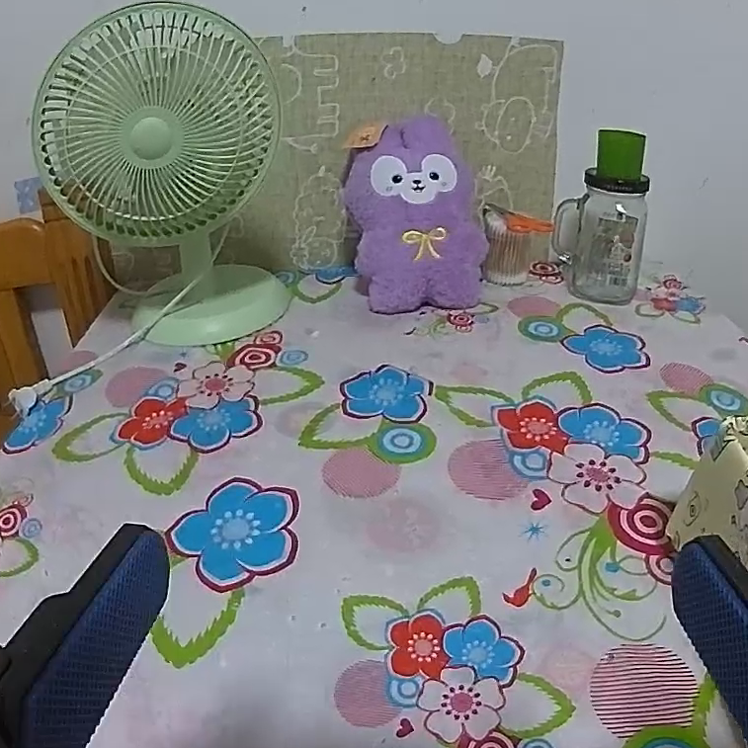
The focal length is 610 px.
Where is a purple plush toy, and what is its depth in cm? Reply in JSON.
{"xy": [411, 215], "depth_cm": 60.3}
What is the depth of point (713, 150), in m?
0.72
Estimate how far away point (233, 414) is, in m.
0.47
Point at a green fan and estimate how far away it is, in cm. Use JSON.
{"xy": [157, 161], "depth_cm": 43.6}
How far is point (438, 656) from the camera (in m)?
0.28
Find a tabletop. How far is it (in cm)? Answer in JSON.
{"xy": [310, 556], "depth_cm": 33.9}
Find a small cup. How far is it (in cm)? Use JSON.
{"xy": [510, 250], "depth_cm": 67.2}
